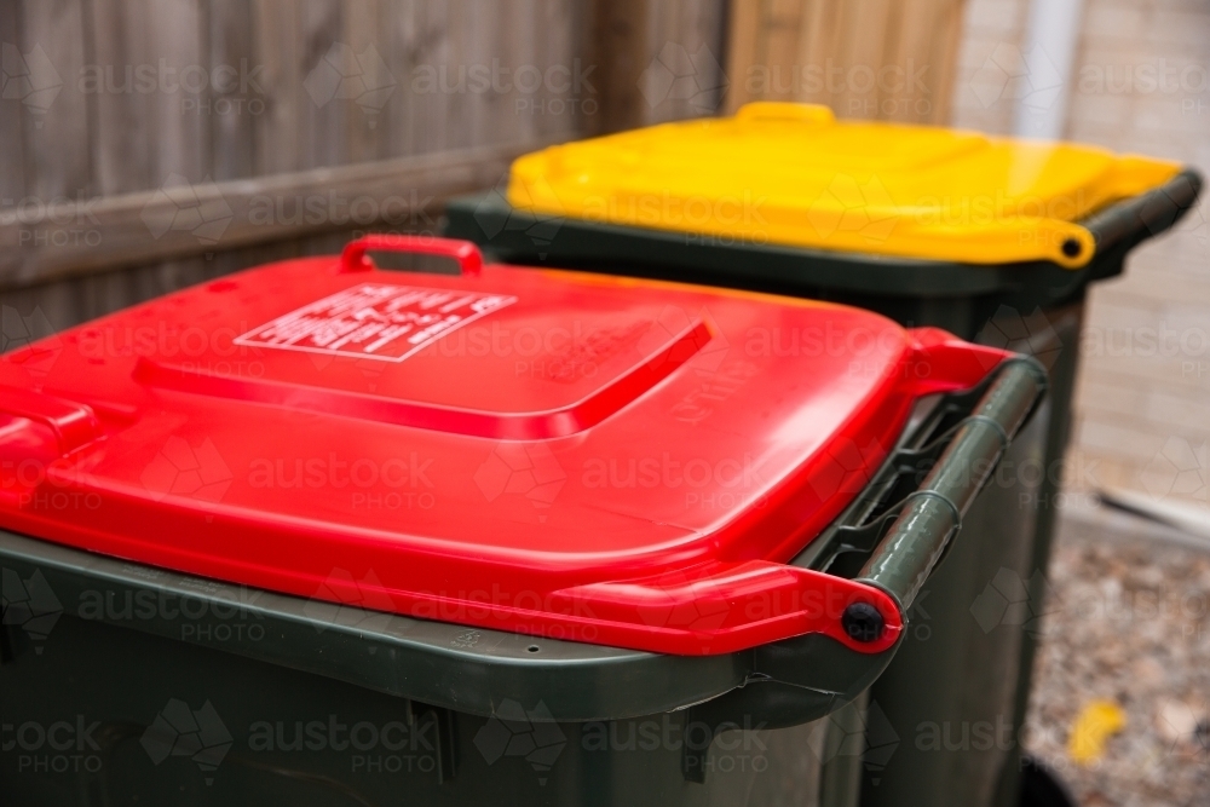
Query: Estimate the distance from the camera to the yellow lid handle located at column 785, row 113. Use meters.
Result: Estimated at 2.07 m.
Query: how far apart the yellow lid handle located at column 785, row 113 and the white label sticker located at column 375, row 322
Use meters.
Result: About 0.81 m.
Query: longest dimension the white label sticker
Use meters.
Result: That's around 0.23 m.
